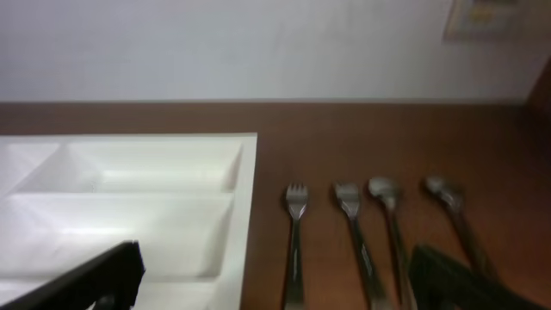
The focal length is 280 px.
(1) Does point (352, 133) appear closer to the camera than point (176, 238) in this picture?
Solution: no
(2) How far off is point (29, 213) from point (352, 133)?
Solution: 474 mm
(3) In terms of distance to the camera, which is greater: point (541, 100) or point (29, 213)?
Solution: point (541, 100)
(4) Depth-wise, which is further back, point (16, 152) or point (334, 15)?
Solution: point (334, 15)
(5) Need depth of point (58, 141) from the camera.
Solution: 388 mm
